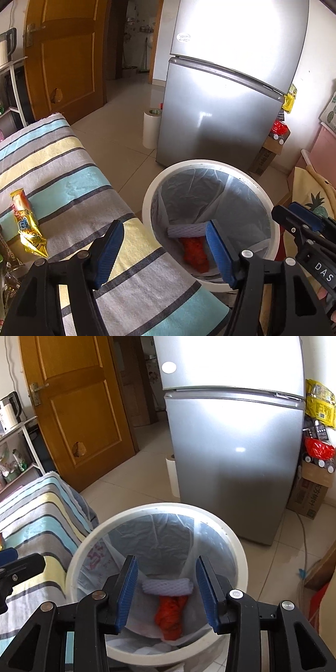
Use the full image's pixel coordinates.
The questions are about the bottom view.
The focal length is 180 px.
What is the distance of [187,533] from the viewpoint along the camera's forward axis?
11.95 inches

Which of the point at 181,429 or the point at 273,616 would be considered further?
the point at 181,429

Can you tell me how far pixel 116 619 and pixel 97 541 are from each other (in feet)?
0.751

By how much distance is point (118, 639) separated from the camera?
17.6 cm

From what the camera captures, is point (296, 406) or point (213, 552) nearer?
point (213, 552)

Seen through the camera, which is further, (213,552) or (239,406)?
(239,406)

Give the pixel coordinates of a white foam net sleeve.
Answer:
(168, 585)

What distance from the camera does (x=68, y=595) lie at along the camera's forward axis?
183 millimetres

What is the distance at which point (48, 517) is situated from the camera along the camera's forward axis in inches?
10.60

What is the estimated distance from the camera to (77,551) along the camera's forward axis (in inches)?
9.58

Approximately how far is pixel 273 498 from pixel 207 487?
0.887 feet

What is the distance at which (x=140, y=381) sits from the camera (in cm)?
233.2

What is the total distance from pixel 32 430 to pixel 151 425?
1948 millimetres

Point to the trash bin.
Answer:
(237, 553)

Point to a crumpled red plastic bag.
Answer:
(170, 614)

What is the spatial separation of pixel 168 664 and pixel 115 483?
1.351 metres

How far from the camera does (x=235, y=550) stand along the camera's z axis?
20.7 cm

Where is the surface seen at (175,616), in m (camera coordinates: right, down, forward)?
(0.014, 0.211, 0.289)

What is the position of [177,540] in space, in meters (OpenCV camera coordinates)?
(0.017, 0.067, 0.327)

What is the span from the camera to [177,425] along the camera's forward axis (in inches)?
24.51
